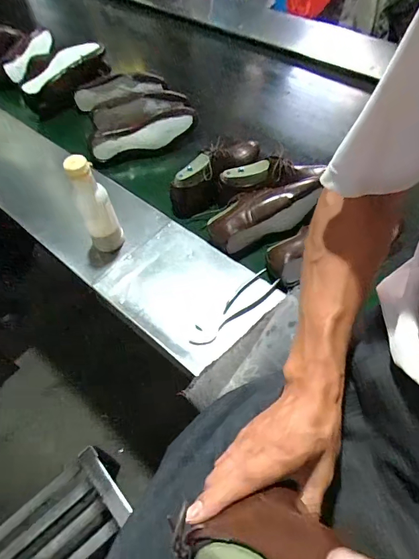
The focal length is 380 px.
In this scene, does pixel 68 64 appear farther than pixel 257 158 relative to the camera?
Yes

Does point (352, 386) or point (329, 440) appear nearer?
point (329, 440)

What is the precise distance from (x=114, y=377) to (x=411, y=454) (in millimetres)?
1092

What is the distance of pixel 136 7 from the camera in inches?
54.60

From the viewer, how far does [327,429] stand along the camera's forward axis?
1.121 feet

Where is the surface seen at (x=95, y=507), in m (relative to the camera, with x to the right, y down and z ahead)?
(-0.278, 0.555, 0.924)

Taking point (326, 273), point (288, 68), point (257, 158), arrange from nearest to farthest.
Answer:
1. point (326, 273)
2. point (257, 158)
3. point (288, 68)

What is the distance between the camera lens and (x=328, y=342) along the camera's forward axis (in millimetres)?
373

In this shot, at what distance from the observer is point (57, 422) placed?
1279 mm

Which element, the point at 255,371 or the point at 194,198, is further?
the point at 194,198

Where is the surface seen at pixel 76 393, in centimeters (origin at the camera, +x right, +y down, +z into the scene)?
(-45.4, 38.9, 129.4)

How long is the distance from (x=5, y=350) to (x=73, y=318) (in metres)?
0.226

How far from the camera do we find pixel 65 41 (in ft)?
6.029

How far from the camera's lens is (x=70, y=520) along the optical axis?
919mm

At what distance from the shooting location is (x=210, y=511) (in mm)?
273

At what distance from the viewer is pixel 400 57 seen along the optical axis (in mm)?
265

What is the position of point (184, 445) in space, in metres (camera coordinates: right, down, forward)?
(-0.035, 0.227, 0.521)

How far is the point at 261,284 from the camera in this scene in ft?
2.342

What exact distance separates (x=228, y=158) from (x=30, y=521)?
988mm

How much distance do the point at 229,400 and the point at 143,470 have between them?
35.34 inches

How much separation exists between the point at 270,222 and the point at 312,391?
1.542 ft

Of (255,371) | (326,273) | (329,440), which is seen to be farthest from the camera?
(255,371)

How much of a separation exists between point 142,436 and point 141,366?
0.835ft
